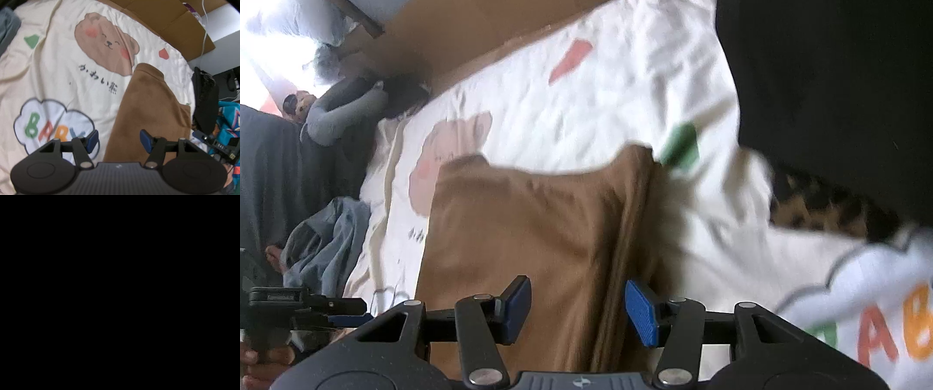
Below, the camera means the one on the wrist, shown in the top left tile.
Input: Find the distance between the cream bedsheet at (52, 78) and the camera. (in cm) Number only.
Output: 18.4
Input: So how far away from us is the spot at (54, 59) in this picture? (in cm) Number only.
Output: 18.8
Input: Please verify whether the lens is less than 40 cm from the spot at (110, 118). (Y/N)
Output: Y
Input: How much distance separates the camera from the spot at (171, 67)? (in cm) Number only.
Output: 38.4
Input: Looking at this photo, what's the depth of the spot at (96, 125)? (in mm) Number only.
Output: 215
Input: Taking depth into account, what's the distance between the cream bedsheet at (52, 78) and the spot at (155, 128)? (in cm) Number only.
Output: 25.7
